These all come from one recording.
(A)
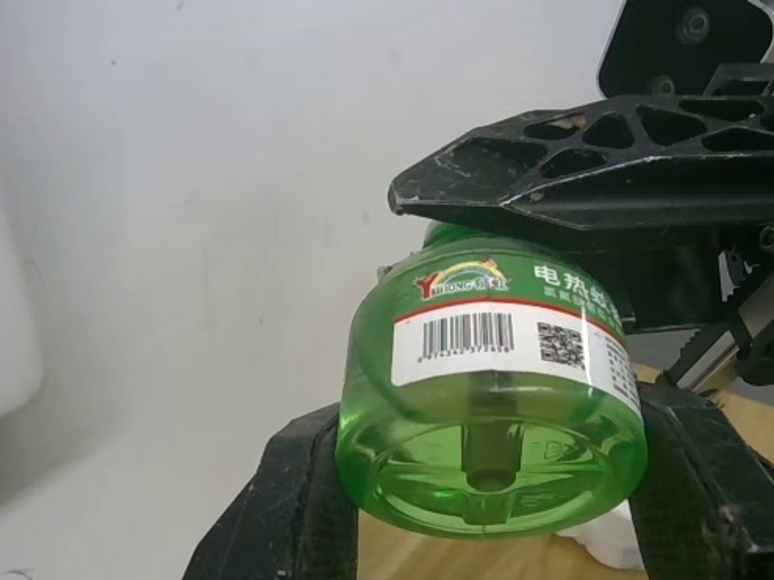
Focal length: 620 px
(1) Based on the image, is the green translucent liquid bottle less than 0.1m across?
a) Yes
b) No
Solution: a)
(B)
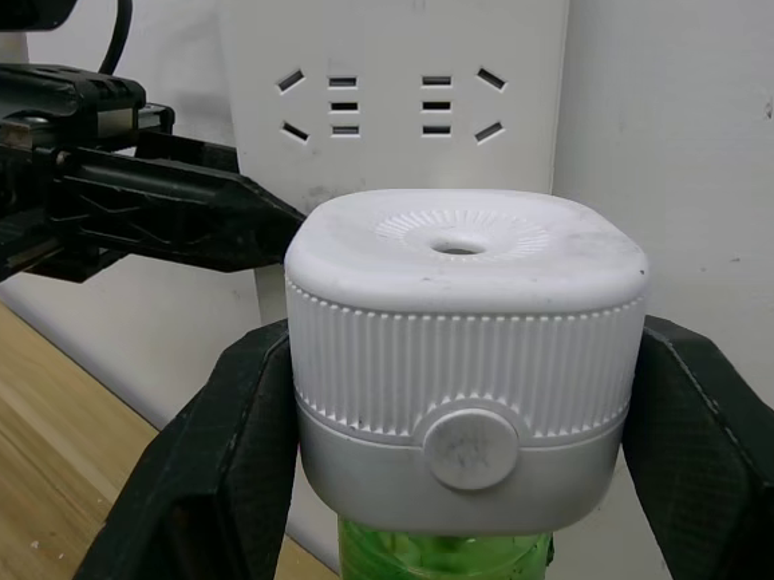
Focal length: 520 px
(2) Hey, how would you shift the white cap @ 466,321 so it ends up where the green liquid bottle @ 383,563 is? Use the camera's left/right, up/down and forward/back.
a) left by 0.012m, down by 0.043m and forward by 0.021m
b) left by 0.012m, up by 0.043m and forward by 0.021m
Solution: a)
